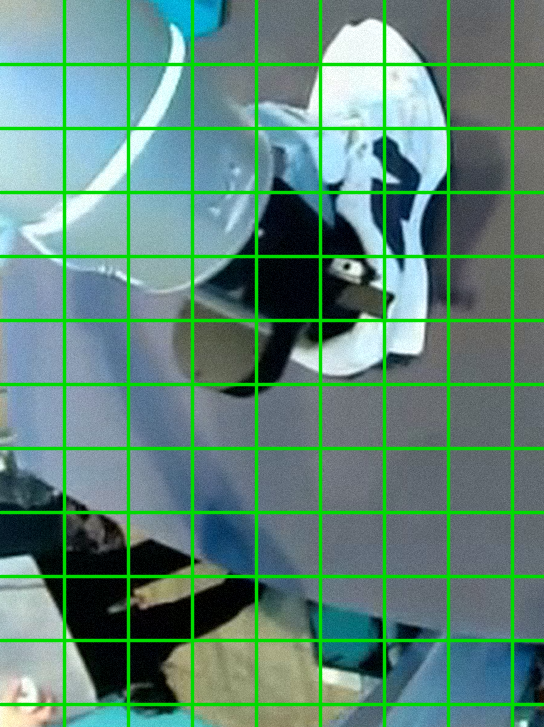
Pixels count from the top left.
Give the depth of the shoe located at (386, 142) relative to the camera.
About 34.2 cm
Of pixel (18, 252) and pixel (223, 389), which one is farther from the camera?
Pixel (18, 252)
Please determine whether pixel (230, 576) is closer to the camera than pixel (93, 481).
Nope
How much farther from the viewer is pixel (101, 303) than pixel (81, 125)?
About 54.7 cm
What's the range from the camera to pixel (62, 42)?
About 11.8 cm
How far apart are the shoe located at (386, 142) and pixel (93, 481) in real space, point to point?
About 65.9 cm
